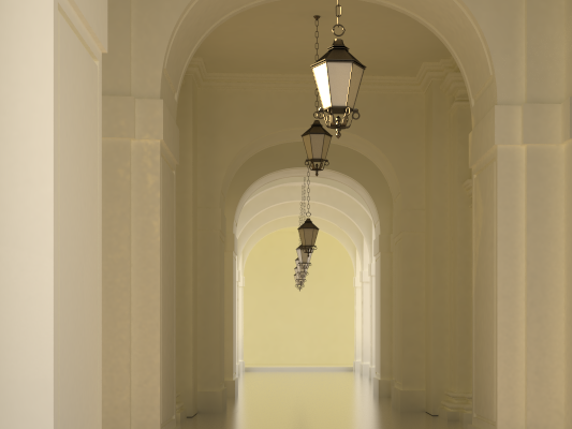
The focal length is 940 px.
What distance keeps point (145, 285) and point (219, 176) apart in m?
8.88

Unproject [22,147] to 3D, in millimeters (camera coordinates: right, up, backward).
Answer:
(-1508, 371, -5617)

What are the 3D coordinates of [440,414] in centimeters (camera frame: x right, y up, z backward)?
(284, -368, -1692)

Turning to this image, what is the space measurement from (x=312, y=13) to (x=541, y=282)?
7063 millimetres

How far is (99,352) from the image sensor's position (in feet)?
22.2

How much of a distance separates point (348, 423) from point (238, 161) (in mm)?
6294

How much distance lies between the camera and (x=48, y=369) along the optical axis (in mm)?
5452

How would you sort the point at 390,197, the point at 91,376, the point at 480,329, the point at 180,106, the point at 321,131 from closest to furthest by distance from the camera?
the point at 91,376 → the point at 480,329 → the point at 321,131 → the point at 180,106 → the point at 390,197

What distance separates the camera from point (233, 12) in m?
11.7

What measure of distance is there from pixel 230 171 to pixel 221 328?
10.4ft

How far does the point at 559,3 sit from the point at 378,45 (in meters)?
6.78

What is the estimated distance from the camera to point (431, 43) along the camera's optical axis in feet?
54.8

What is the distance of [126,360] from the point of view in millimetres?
9814

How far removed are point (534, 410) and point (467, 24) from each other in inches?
171

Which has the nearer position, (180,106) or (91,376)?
(91,376)

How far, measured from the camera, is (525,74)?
33.7ft

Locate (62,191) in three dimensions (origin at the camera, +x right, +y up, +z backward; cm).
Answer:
(-133, 13, -581)

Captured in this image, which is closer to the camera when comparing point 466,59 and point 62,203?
point 62,203

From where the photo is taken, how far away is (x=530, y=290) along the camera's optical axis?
9.89 m

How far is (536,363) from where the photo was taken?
979 cm

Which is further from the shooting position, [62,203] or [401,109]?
[401,109]

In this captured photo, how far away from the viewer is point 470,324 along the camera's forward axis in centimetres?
1662

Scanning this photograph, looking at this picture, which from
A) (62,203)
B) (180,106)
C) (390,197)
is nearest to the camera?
(62,203)
